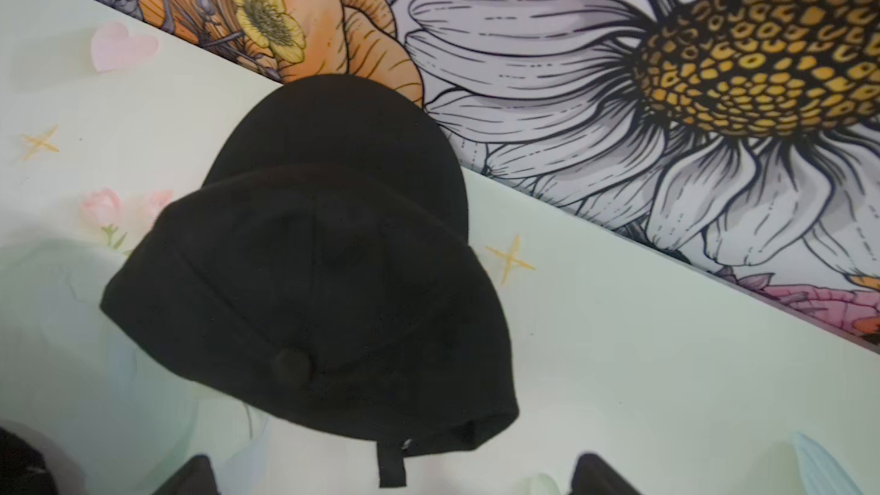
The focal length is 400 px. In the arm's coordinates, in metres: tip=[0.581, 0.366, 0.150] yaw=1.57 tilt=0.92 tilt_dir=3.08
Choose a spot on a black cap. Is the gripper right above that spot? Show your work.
Black cap: pixel (305, 289)
Where the gripper would land: (375, 459)
Gap right in the picture: about -0.035 m
Gap up in the picture: about 0.064 m
Picture right, in the arm's axes = (cos(yaw), sin(yaw)) = (cos(1.57), sin(1.57)) = (0.001, 1.000)
Picture up, in the arm's axes = (-sin(yaw), cos(yaw)) = (-1.000, 0.001)
Move = gap right * picture right + gap up * picture up = -0.035 * (0.001, 1.000) + 0.064 * (-1.000, 0.001) = (-0.064, -0.035) m
New position = tip + move = (0.581, 0.366) + (-0.064, -0.035) = (0.517, 0.331) m
Length of the move = sqrt((-0.064)^2 + (-0.035)^2) = 0.073 m
Lined up (within 0.02 m)? 0.073 >= 0.02, so no
